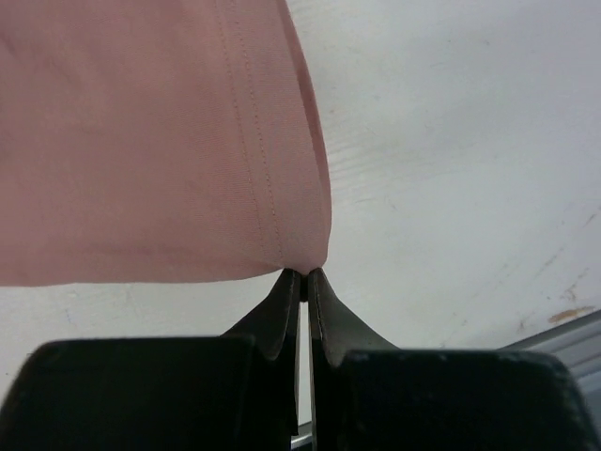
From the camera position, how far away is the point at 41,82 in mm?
176

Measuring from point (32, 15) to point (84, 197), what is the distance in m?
0.086

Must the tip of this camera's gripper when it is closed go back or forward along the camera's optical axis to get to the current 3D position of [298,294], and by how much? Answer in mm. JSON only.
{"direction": "back", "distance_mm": 35}

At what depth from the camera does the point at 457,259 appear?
270 millimetres

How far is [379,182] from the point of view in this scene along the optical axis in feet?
0.761

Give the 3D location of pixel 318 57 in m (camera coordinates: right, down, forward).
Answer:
(0.006, -0.093, 0.196)

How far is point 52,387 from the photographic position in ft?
0.103

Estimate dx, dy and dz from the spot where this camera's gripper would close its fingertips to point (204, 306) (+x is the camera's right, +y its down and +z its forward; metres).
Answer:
(-0.065, 0.030, 0.087)

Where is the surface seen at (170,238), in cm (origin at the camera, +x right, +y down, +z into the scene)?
(-7.9, 0.4, 21.3)

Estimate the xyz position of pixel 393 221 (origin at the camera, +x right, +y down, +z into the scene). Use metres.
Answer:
(0.057, -0.007, 0.245)

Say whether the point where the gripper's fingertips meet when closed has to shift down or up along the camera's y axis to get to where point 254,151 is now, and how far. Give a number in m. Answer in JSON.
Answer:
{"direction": "up", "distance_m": 0.062}

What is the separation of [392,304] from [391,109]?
138 millimetres

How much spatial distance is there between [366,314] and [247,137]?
5.93 inches

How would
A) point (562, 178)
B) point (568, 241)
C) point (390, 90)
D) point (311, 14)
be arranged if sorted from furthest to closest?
1. point (568, 241)
2. point (562, 178)
3. point (390, 90)
4. point (311, 14)

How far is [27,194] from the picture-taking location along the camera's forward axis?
0.193 metres

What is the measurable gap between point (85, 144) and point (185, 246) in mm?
75

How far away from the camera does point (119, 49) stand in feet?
0.578

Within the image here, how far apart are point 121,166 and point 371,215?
15.0cm

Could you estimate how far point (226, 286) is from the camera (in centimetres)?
23.5

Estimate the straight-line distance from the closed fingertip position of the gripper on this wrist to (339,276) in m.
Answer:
0.105

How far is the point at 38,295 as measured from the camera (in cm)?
20.8

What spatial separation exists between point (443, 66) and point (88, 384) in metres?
0.234

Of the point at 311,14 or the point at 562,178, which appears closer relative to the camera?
the point at 311,14

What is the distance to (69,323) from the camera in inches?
8.62

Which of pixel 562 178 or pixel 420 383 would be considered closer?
pixel 420 383

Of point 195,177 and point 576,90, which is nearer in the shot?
point 195,177

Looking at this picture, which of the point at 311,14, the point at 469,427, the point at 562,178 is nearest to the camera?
the point at 469,427
